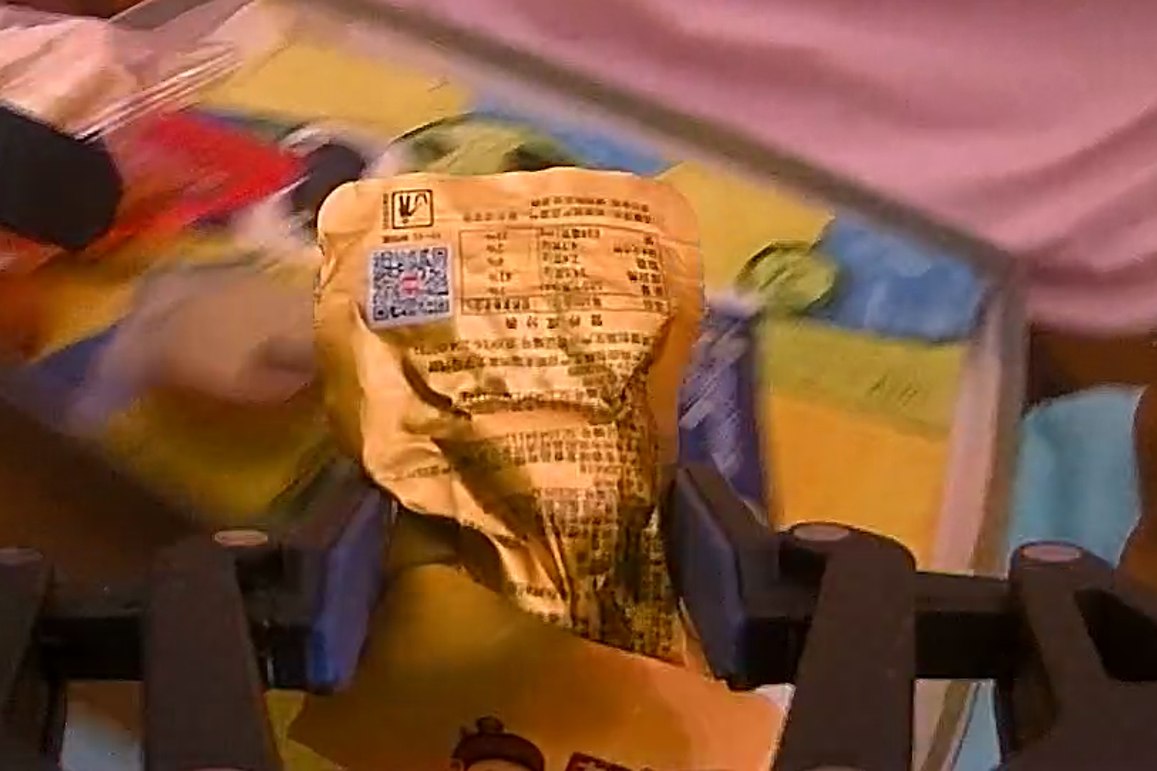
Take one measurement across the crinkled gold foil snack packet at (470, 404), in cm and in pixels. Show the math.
True size: about 4.5 cm
Edge pixels: (342, 398), (676, 416)
Size in the image = sqrt((676 - 342)^2 + (416 - 398)^2) = 334 px
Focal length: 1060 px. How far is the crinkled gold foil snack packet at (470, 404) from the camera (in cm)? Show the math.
Depth = focal length * true size / size in the image = 1060 * 4.5 / 334 = 14.3 cm
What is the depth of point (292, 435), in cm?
23.1
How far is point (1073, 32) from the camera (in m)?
0.374
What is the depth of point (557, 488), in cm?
12.9
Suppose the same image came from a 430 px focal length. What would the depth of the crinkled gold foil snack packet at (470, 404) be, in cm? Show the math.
Depth = focal length * true size / size in the image = 430 * 4.5 / 334 = 5.8 cm
